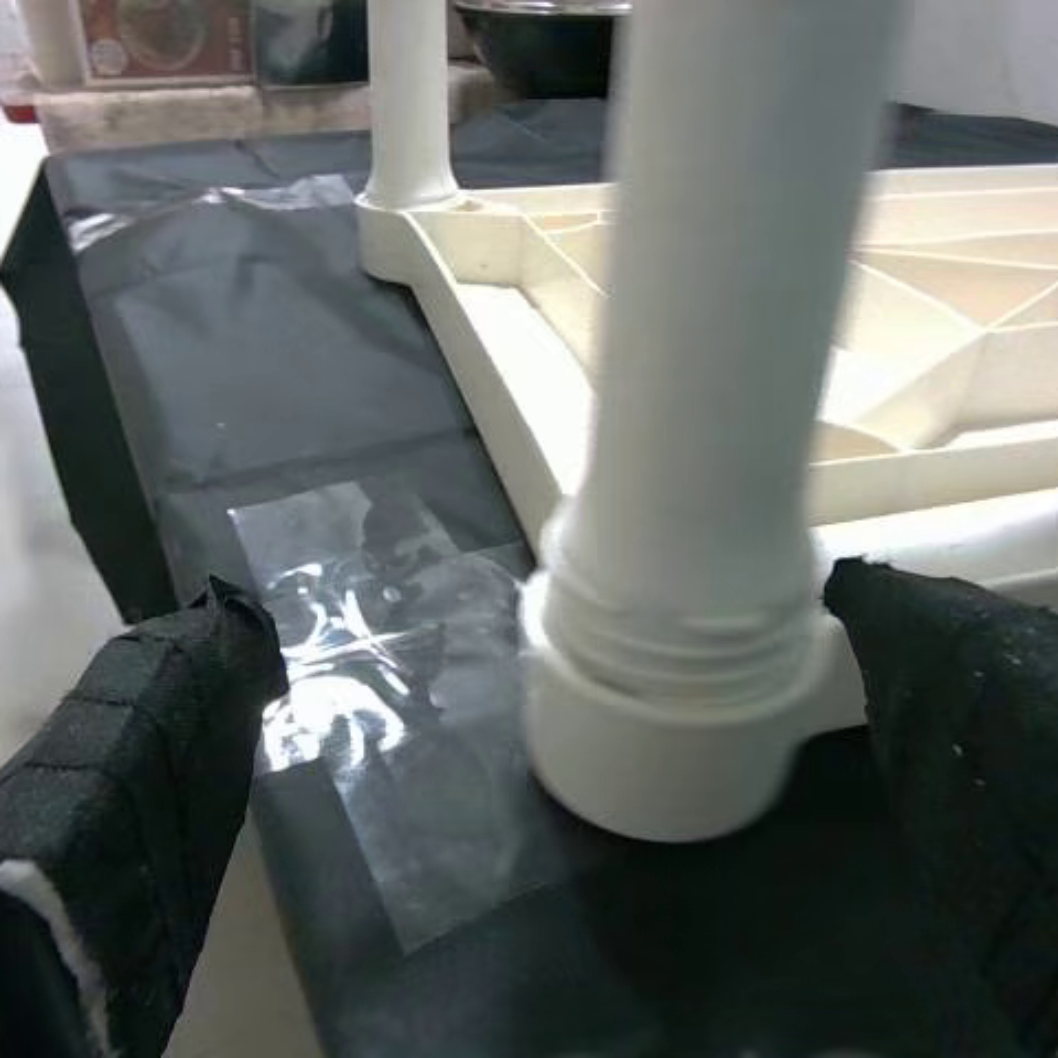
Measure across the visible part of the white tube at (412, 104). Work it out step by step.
True size: about 3.4 cm
Opposite edges: (371, 104), (446, 104)
Size in the image = 446 - 371 = 75 px
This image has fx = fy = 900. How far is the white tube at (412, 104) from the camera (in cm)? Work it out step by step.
Distance from the camera = focal length * true size / size in the image = 900 * 3.4 / 75 = 40.8 cm
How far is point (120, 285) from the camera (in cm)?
44.6
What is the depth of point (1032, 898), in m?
0.069
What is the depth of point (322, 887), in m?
0.164
